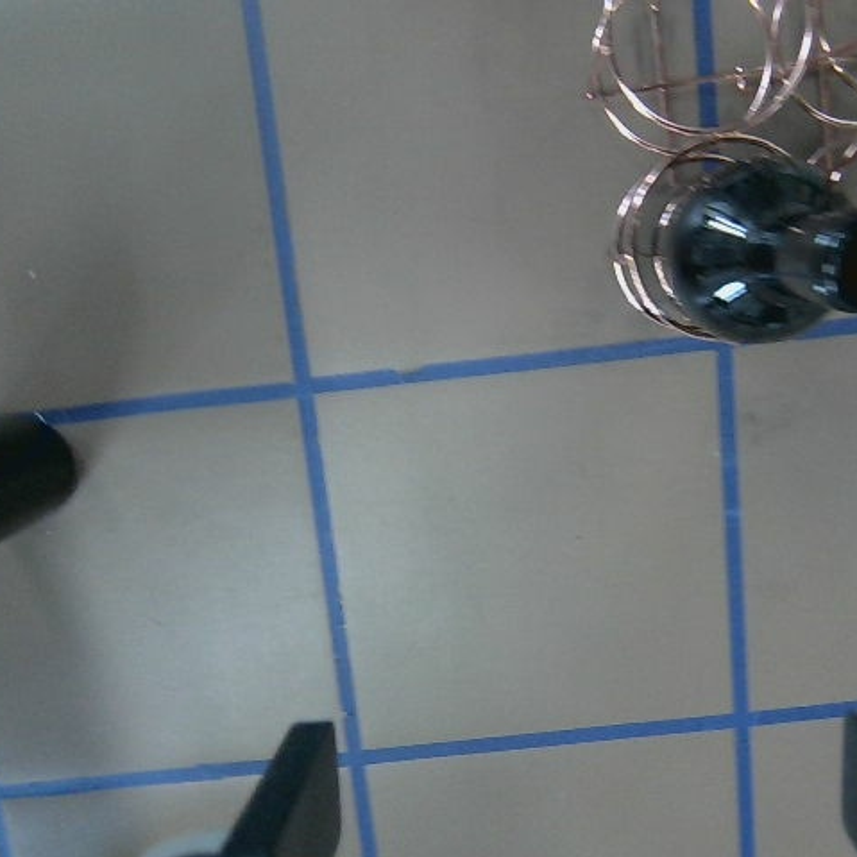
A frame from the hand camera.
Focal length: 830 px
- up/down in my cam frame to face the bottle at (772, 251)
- Up, in the camera frame.
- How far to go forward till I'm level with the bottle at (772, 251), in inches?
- About 4.9in along the axis.
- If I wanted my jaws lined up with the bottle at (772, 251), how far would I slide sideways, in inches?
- From here, 2.8in right.
